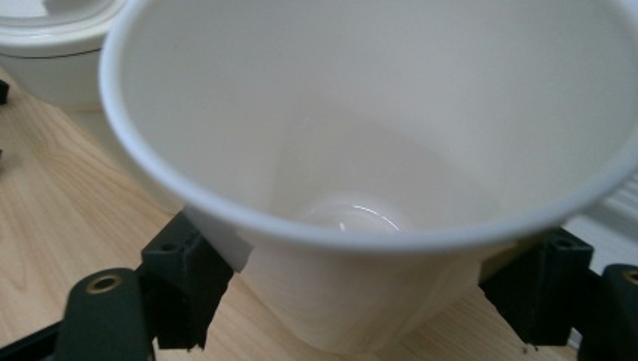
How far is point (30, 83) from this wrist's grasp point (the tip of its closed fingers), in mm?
133

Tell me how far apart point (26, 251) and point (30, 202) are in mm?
45

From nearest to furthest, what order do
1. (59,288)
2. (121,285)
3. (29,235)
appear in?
(121,285) → (59,288) → (29,235)

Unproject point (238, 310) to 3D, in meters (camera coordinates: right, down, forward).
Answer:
(-0.047, 0.077, 0.193)

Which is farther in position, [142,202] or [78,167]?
[78,167]

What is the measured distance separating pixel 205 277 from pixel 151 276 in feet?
0.036

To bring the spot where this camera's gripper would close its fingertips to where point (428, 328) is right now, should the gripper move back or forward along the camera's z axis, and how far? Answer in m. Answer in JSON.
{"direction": "forward", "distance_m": 0.071}

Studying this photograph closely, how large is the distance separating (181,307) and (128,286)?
0.011 meters

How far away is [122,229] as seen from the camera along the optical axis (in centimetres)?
22.8

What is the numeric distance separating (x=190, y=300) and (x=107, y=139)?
13.1 centimetres

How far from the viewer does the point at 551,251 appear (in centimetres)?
6.5

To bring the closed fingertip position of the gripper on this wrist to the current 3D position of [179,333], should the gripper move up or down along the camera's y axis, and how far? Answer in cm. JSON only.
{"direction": "down", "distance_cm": 2.6}

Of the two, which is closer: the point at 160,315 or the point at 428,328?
the point at 160,315

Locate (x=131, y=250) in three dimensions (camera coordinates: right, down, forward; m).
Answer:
(-0.126, 0.047, 0.219)

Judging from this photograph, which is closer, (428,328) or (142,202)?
(428,328)

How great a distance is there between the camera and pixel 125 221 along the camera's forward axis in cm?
23.2

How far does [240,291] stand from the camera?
19.9 centimetres

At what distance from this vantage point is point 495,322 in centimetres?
18.3

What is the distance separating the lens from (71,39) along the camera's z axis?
11.6 cm

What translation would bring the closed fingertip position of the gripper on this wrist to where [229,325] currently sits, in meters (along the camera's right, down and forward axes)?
(-0.060, 0.078, 0.076)

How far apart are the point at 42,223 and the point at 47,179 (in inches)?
1.72

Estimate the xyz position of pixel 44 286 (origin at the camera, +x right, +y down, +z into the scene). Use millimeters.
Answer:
(-175, 68, 207)

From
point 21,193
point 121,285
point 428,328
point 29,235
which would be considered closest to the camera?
point 121,285

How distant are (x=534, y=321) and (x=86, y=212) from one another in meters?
0.275

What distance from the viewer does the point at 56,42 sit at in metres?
0.115

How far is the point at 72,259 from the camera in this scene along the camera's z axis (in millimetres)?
217

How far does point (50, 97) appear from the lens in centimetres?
13.5
